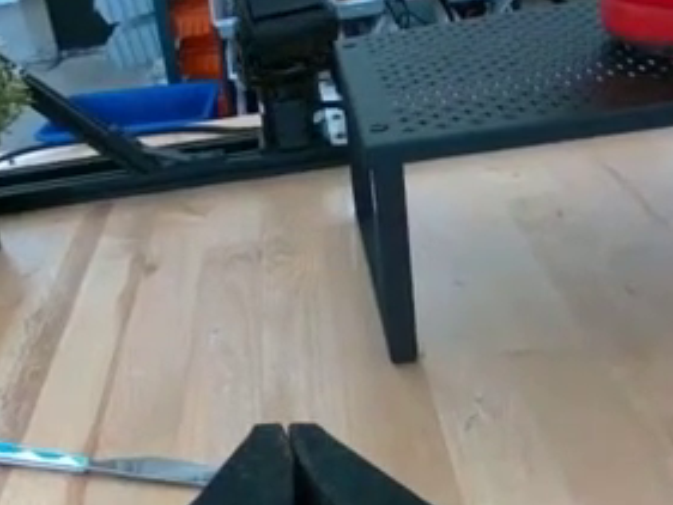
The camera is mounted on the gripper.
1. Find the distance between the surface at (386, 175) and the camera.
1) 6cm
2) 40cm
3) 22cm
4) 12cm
2) 40cm
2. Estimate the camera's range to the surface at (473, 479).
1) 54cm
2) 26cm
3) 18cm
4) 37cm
4) 37cm
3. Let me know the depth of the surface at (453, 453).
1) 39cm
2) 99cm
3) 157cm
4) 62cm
1) 39cm
